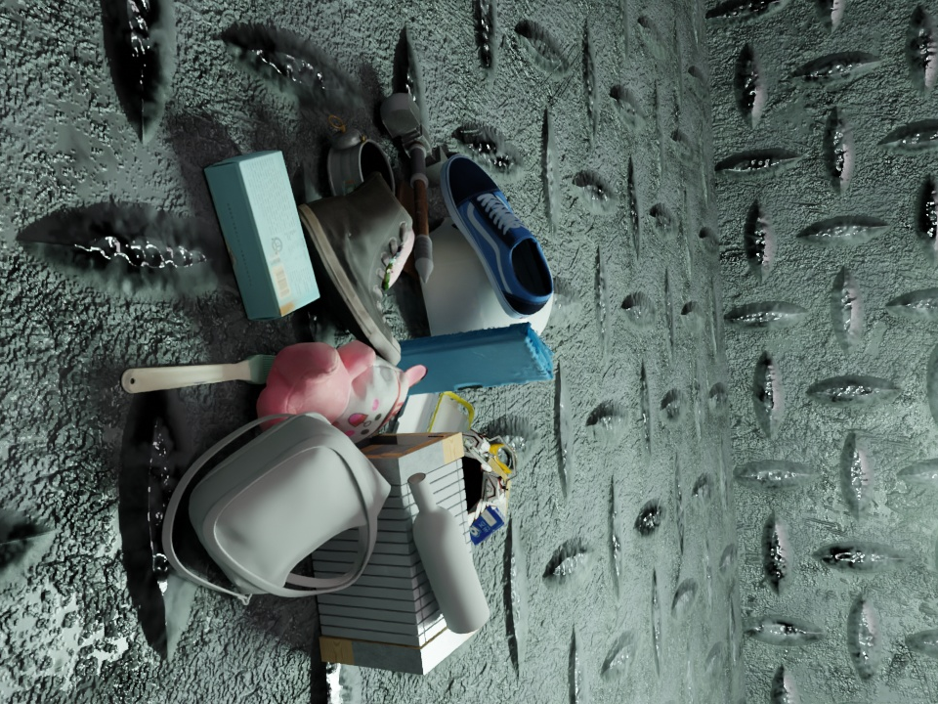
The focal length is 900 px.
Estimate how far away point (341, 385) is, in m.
0.992
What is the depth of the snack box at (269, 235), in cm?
97.7
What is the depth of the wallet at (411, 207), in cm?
127.2
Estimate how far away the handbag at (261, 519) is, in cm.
94.1
